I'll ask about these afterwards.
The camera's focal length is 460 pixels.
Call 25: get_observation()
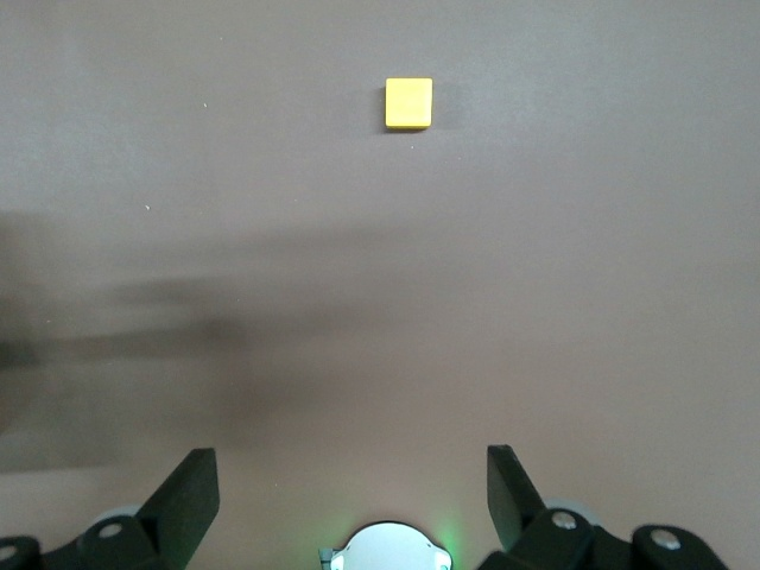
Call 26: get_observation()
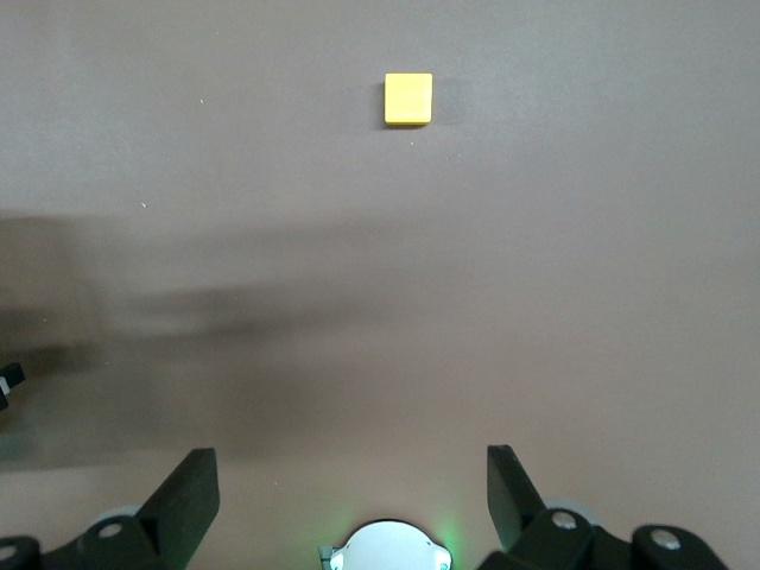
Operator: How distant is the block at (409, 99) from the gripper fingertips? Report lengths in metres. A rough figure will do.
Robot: ~0.43 m
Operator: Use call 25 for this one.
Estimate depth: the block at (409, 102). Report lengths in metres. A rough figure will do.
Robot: ~0.51 m
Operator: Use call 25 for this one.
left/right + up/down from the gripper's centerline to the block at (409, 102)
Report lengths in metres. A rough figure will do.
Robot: Right by 0.04 m; up by 0.22 m
